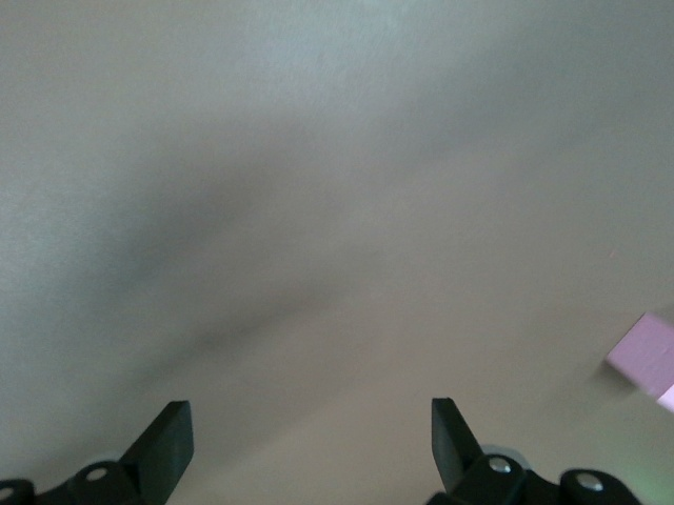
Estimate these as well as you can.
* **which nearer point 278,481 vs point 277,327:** Point 277,327
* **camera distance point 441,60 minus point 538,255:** -6.9 cm
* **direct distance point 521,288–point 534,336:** 5.7 cm
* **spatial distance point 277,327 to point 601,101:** 31.8 cm
